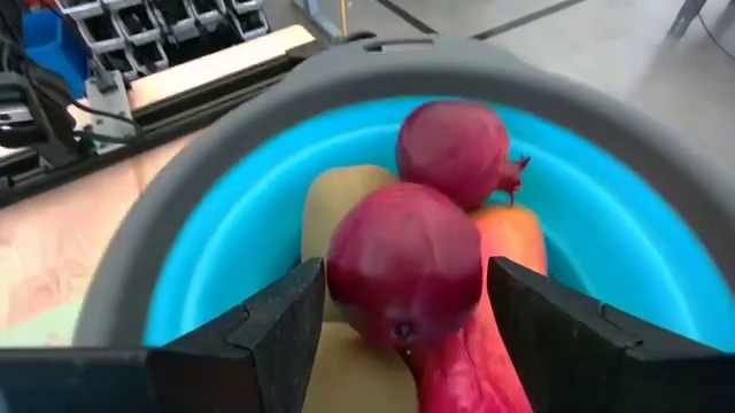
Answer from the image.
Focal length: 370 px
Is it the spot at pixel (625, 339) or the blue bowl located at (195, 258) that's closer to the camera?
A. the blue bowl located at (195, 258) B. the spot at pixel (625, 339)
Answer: B. the spot at pixel (625, 339)
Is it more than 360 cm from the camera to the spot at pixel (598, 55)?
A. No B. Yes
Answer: A. No
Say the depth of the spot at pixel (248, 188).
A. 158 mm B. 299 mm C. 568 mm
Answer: A. 158 mm
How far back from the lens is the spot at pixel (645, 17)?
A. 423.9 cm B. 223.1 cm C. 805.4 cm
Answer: B. 223.1 cm
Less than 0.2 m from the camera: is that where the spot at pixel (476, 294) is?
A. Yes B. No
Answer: A. Yes
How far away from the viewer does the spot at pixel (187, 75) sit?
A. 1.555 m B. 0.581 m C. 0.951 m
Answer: B. 0.581 m
